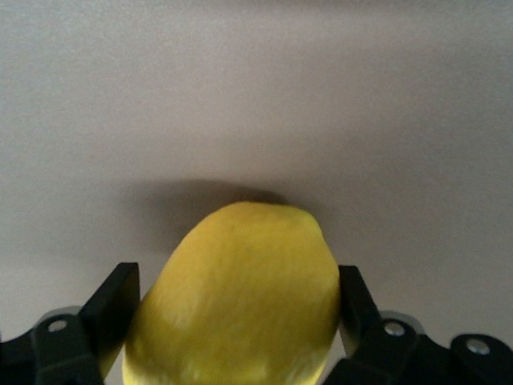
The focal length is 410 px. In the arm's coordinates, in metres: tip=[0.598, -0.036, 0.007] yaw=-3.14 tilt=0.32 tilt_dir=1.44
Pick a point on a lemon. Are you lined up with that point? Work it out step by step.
Lemon: at (238, 301)
Where the gripper would land: (239, 272)
Error right in the picture ≈ 0.005 m
Error up in the picture ≈ 0.035 m (measured parallel to the ground, though from here the point appears below the landing spot)
Picture right, in the arm's axes = (cos(yaw), sin(yaw)) = (cos(-3.14), sin(-3.14)) = (-1.000, -0.002)
Picture up, in the arm's axes = (-sin(yaw), cos(yaw)) = (0.002, -1.000)
Move = error right × picture right + error up × picture up = 0.005 × (-1.000, -0.002) + 0.035 × (0.002, -1.000) = (-0.005, -0.035) m
Target = tip + move = (0.598, -0.036) + (-0.005, -0.035) = (0.593, -0.071) m
Length of the move = √((-0.005)² + (-0.035)²) = 0.035 m
Lined up (within 0.02 m)? 0.035 ≥ 0.02, so no
